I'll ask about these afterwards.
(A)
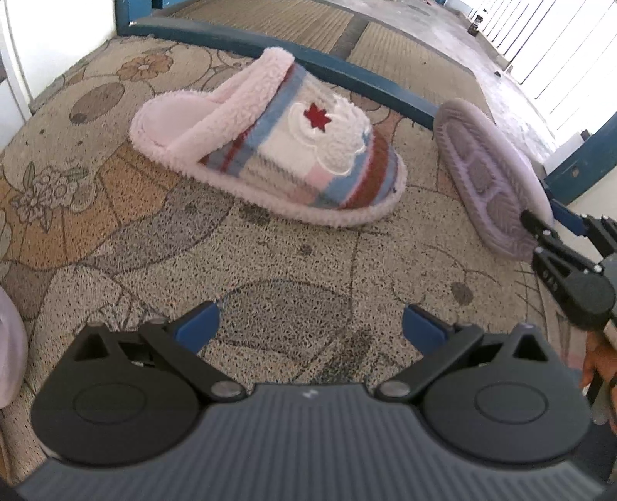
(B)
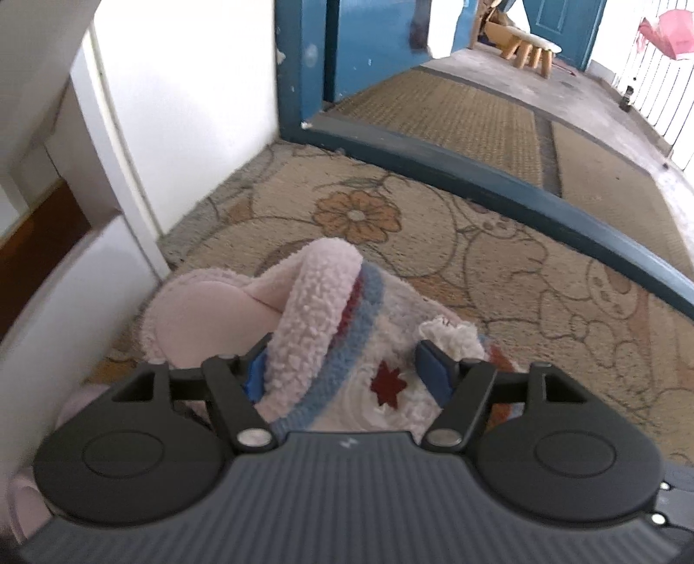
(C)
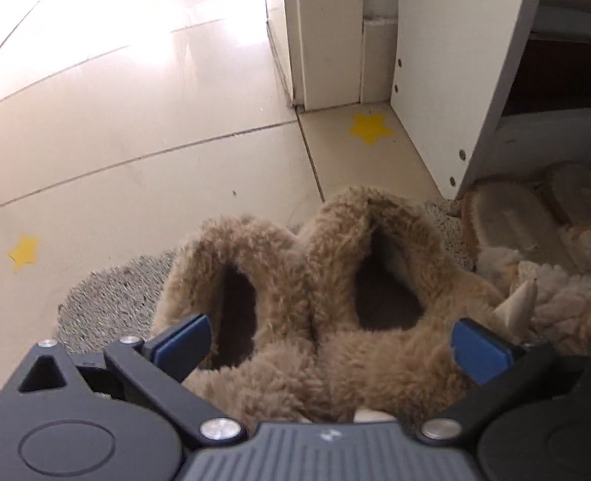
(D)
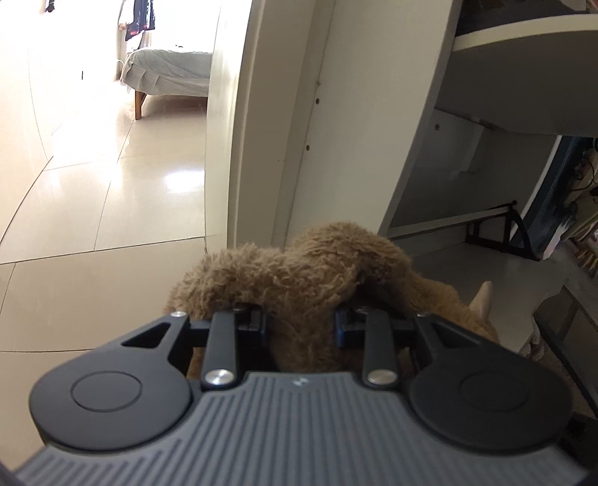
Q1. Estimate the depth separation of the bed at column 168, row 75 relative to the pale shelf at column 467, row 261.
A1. 88.4 centimetres

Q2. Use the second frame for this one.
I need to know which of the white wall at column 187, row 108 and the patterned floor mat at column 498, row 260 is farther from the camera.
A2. the patterned floor mat

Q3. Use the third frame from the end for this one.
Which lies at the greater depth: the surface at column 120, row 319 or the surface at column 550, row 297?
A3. the surface at column 550, row 297

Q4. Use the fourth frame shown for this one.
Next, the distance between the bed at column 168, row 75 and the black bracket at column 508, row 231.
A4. 185.1 centimetres

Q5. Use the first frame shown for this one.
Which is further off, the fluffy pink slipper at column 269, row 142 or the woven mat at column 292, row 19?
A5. the woven mat

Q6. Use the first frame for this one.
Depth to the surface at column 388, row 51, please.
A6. 60.6 centimetres

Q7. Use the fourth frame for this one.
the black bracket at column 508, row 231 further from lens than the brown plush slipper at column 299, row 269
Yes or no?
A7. yes

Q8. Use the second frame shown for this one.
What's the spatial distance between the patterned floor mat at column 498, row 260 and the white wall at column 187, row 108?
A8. 32.6 centimetres

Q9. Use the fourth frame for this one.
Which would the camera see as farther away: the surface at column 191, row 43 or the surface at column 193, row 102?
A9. the surface at column 191, row 43

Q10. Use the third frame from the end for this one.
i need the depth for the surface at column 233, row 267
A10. 26.5 centimetres

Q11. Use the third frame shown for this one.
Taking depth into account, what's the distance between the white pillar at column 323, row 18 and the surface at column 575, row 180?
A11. 27.2 centimetres

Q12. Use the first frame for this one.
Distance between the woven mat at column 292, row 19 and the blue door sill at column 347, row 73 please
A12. 38.2 centimetres

